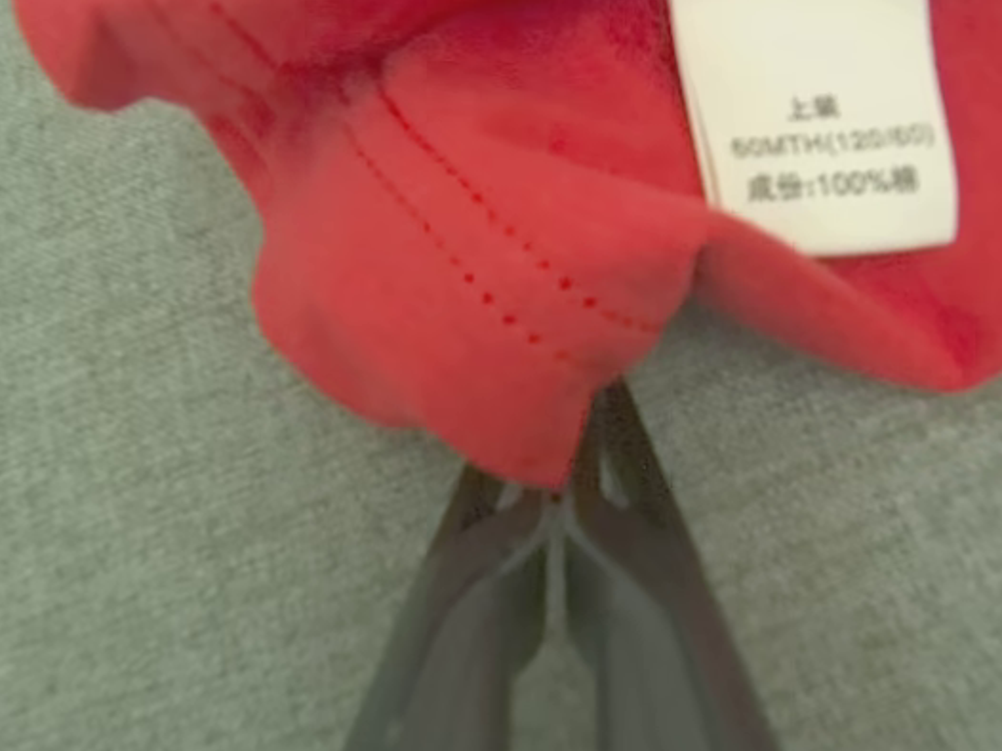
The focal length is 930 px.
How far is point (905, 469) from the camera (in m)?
0.09
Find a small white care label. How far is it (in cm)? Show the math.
Position in the image: (814, 92)
Endpoints: (690, 120), (937, 86)
Apparent span = √((937 − 690)² + (120 − 86)²) = 249 px
Real span ≈ 2.6 cm
Depth = focal length × real span / apparent span = 930 × 2.6 / 249 = 9.7 cm
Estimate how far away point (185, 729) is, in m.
0.10
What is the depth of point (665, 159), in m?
0.10
